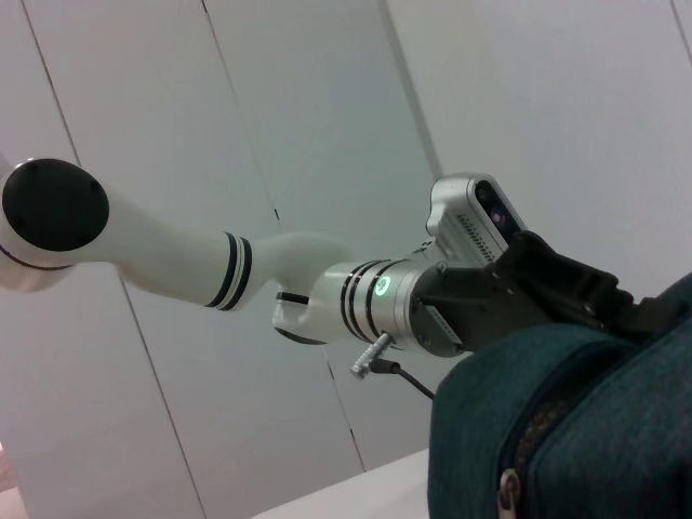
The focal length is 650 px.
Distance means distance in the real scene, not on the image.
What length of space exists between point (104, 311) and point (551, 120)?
958 mm

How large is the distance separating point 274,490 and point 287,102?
820 mm

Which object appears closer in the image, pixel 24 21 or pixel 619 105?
pixel 619 105

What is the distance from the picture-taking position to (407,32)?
128.8 centimetres

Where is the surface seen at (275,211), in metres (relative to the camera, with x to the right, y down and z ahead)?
(-0.167, -0.108, 1.402)

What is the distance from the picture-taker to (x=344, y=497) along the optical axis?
24.74 inches

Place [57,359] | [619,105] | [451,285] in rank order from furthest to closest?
[57,359], [619,105], [451,285]

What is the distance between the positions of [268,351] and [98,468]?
415 millimetres

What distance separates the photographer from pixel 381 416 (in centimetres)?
136.9

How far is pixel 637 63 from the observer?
0.692 m

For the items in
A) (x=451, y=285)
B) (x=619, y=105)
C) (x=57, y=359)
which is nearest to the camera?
(x=451, y=285)

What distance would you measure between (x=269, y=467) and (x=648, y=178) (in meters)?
0.959

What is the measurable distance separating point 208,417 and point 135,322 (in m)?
0.247

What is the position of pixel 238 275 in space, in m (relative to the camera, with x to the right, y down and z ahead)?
(-0.090, 0.011, 0.514)

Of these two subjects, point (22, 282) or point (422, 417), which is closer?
point (22, 282)

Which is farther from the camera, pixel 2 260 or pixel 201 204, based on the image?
pixel 201 204

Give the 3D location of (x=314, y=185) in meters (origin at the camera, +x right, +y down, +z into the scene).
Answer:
(-0.084, -0.164, 1.406)

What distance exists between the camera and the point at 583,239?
900 millimetres

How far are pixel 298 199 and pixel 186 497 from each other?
66.1cm

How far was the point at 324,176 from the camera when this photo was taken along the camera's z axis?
4.617 feet

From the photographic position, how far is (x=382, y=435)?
1.369 meters

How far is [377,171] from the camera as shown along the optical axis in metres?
1.407

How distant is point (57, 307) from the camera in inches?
53.25
